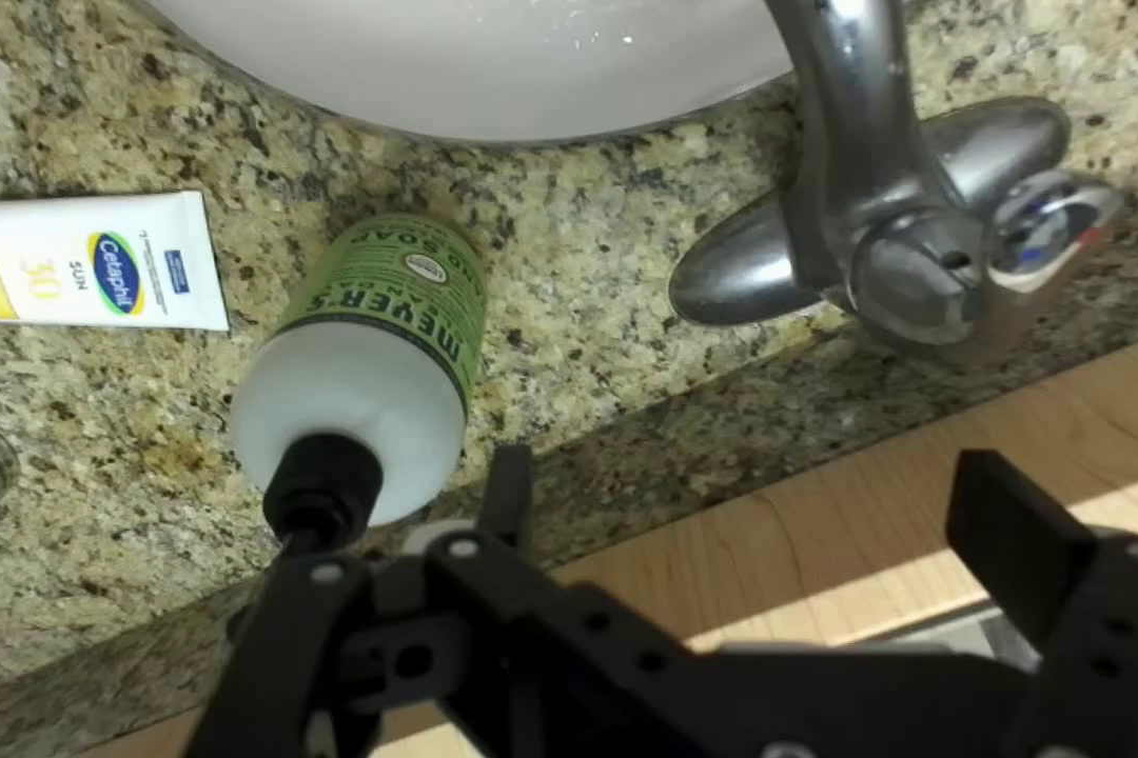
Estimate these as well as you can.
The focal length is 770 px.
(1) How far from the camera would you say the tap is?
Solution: about 234 millimetres
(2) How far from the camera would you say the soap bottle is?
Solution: about 208 millimetres
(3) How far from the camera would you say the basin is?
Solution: about 284 millimetres
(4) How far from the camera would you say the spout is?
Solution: about 216 millimetres
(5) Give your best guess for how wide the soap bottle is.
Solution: about 58 millimetres
